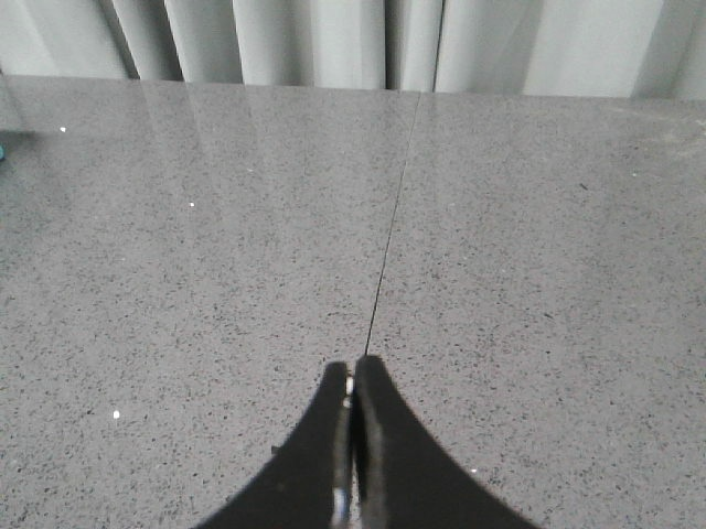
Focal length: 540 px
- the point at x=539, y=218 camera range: 474 millimeters.
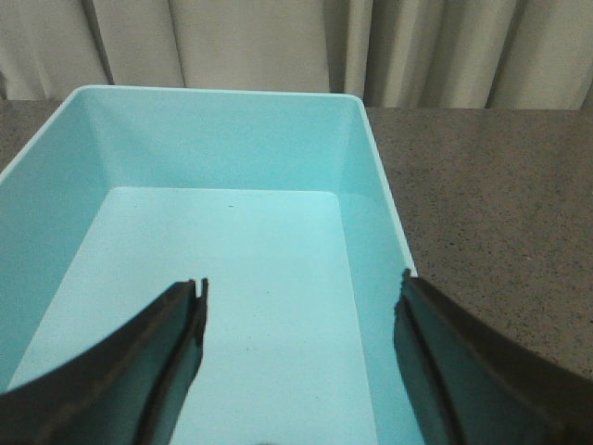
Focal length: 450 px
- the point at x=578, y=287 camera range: 367 millimeters.
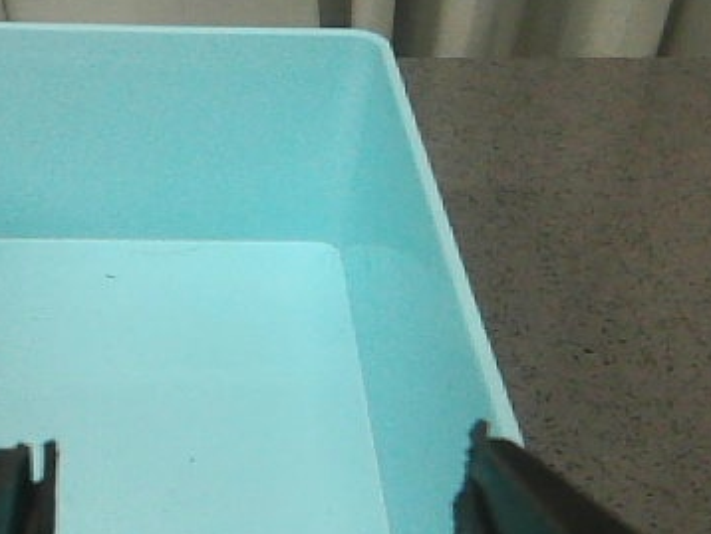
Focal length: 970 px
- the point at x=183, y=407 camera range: 356 millimeters.
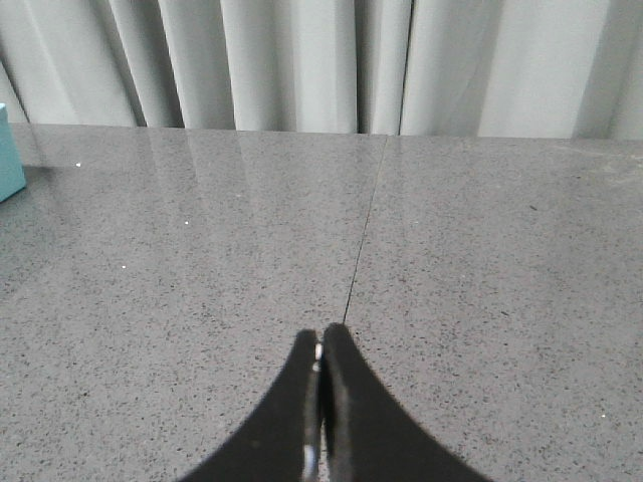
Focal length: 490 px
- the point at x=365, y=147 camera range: 671 millimeters.
